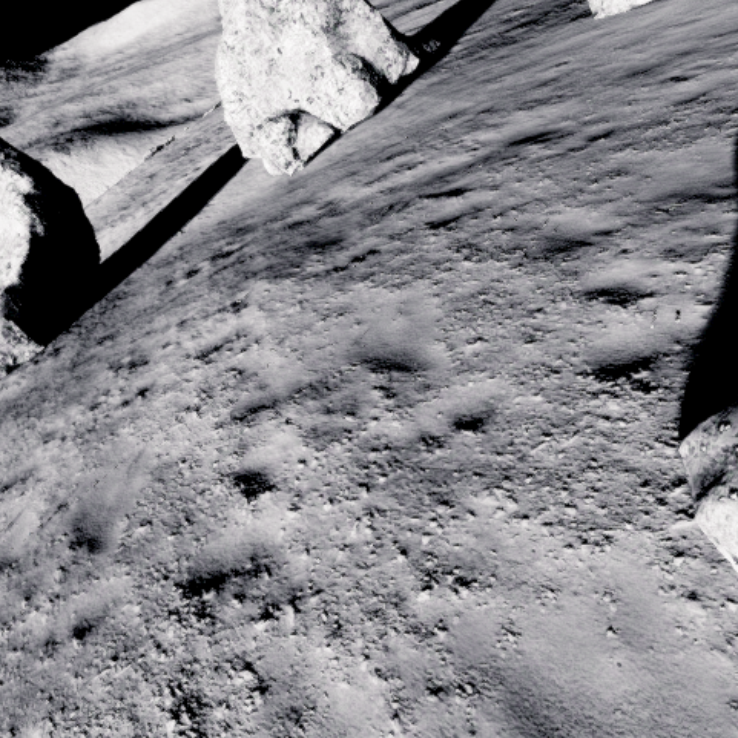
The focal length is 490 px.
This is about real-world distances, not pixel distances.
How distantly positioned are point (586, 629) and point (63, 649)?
460 centimetres

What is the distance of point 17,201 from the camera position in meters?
14.6

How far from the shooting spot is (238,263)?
35.3 ft

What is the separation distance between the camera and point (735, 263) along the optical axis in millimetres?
4595

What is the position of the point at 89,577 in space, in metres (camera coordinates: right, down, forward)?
(-2.97, 2.22, 5.19)

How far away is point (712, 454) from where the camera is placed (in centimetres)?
310

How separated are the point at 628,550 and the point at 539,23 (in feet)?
60.3

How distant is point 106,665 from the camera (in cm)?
419

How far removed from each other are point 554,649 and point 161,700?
9.56 feet

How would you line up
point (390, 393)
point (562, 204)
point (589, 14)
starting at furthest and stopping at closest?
point (589, 14), point (562, 204), point (390, 393)

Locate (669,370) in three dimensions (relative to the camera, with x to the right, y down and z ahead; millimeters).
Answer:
(2455, 13, 4012)

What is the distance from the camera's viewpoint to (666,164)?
6325mm

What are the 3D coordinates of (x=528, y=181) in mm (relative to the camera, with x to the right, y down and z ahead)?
(2414, -2831, 7466)

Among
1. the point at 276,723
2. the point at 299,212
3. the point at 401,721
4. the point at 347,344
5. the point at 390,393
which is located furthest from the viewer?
the point at 299,212

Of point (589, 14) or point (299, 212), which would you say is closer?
point (299, 212)

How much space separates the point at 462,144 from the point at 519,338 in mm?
6695

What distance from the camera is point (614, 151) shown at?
23.4 feet

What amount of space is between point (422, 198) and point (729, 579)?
720 centimetres

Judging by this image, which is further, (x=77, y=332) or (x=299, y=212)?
(x=77, y=332)

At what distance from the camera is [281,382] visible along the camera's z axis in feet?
19.8

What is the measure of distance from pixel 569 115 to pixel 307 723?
9666 millimetres

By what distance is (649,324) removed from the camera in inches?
175

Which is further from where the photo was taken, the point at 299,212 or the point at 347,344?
the point at 299,212
